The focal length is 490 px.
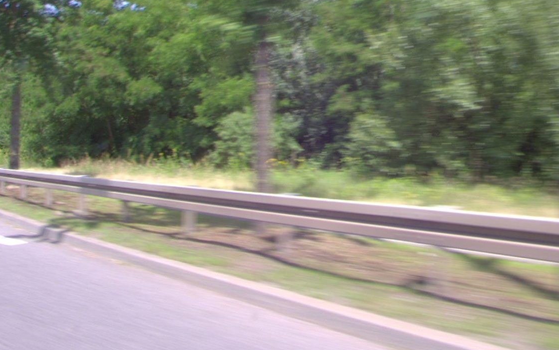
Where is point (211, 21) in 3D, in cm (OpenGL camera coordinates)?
(-82, 180, -600)

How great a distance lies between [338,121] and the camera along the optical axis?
18283 mm

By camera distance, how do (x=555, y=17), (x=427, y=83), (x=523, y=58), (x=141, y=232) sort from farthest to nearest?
(x=427, y=83) > (x=523, y=58) > (x=555, y=17) > (x=141, y=232)

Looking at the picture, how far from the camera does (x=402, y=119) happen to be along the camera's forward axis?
37.8ft

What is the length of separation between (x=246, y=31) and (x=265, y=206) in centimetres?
236

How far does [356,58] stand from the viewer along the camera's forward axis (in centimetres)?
1748

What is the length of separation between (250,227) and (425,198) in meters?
4.15

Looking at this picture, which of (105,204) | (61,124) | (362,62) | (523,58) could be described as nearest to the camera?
(523,58)

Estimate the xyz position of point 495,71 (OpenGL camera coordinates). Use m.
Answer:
(5.17, 2.36, -11.19)

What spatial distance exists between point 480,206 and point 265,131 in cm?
432

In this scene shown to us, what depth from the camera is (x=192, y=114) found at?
79.9 ft

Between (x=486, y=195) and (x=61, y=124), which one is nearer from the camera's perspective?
(x=486, y=195)

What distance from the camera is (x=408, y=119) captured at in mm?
11618

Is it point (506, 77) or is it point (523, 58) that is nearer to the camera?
point (523, 58)

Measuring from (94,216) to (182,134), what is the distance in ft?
46.6

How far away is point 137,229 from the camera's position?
7.92m

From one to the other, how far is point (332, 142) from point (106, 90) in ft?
36.1

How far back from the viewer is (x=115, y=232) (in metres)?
7.66

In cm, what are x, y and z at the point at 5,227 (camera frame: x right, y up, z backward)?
(-508, -91, -983)

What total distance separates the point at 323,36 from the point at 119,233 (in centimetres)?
1325

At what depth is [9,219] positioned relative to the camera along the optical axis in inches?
410

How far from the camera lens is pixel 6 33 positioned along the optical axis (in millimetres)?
14651

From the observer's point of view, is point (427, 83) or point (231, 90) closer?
point (427, 83)
